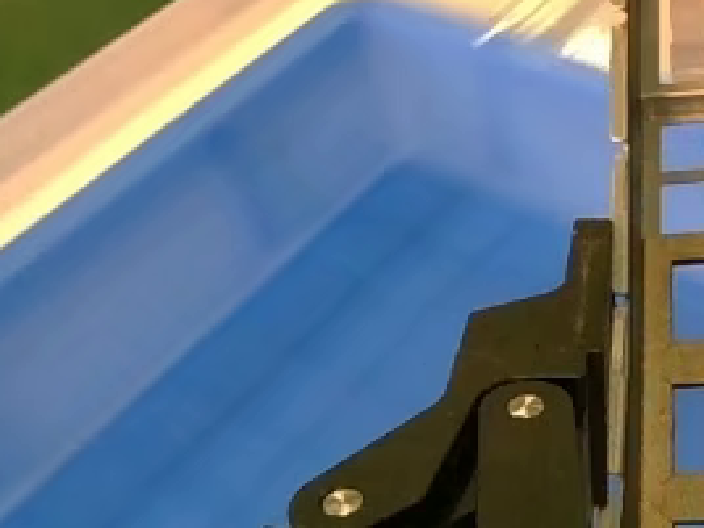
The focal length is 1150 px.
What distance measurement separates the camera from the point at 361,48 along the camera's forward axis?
0.428 meters

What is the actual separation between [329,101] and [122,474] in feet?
0.476

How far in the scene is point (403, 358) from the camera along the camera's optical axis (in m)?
0.396

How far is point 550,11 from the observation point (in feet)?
1.748

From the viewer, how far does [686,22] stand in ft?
0.571

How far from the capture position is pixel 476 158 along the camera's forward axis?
0.439 m

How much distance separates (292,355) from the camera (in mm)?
408

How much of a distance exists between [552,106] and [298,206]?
10.3 cm

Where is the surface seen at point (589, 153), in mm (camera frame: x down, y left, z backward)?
(-39, -83, -395)

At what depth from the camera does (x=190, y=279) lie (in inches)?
16.27

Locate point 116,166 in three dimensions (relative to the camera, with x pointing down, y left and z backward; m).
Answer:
(-0.031, 0.070, -0.389)

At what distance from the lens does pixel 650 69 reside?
173 mm

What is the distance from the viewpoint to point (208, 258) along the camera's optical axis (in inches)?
16.40

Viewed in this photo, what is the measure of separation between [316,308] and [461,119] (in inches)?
3.42

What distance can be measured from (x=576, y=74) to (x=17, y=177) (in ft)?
0.779

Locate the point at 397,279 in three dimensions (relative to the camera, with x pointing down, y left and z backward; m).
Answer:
(0.006, -0.018, -0.422)
